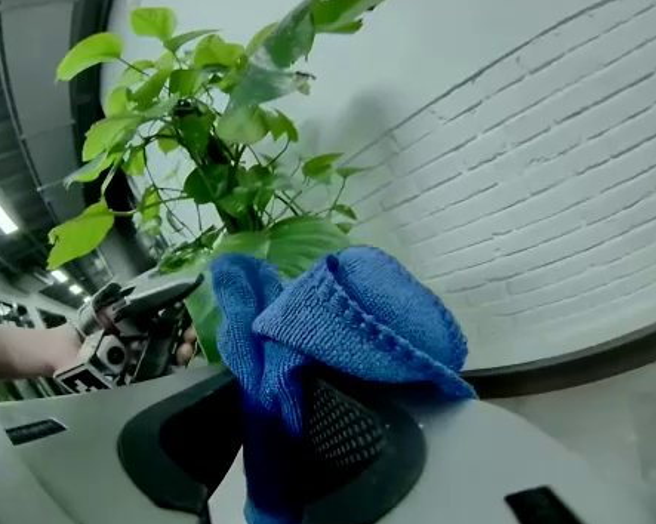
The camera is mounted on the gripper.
Input: Does point 332,61 lie beyond 1100 millimetres of the camera? Return a boolean.
Output: false
Input: Does the blue cloth near 347,313 lie beyond 40 millimetres of the camera? Return a boolean.
Output: true
Input: Does point 428,338 lie beyond 30 millimetres of the camera? Return a boolean.
Output: true
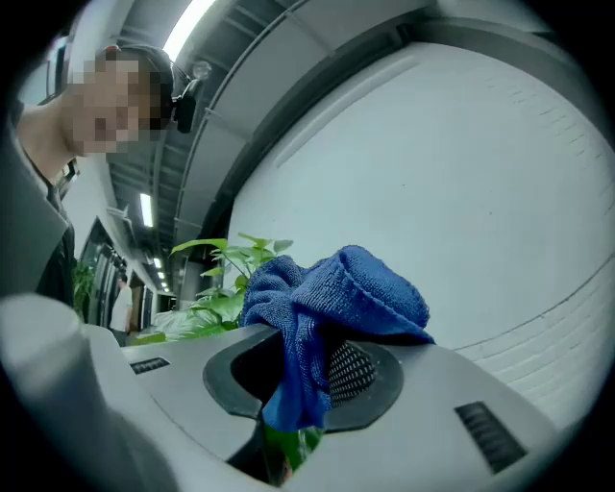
Input: Does the cloth near 332,299 lie beyond 140 millimetres of the camera? Return a boolean.
Output: false
Input: Does point 286,177 lie beyond 3000 millimetres of the camera? Return a boolean.
Output: false
Input: Does point 251,130 lie beyond 3000 millimetres of the camera? Return a boolean.
Output: false
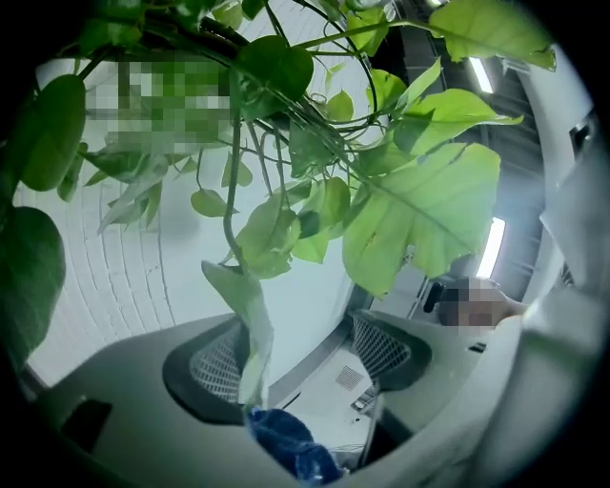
Input: Does point 333,338 lie beyond 4000 millimetres of the camera? Return a boolean.
Output: false
Input: Does point 265,258 lie beyond 130 millimetres of the camera? Return a boolean.
Output: true
Input: Does point 399,152 lie beyond 300 millimetres of the camera? Return a boolean.
Output: false
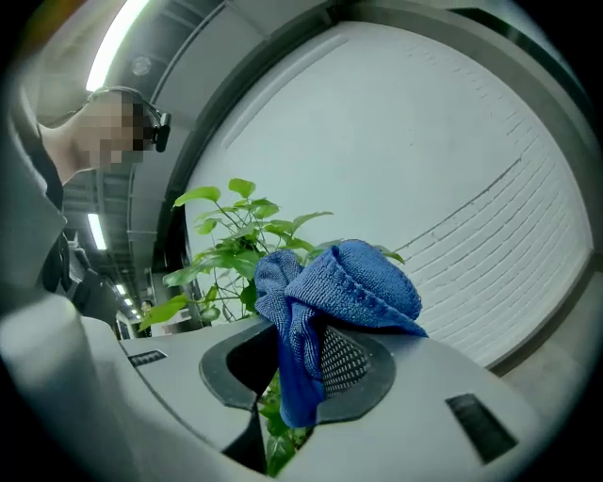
Input: Does the cloth near 343,282 lie beyond 100 millimetres of the camera? Return a boolean.
Output: false
Input: Does point 254,162 lie beyond 2000 millimetres of the camera? Return a boolean.
Output: false
Input: Does point 208,242 lie beyond 3000 millimetres of the camera? Return a boolean.
Output: false
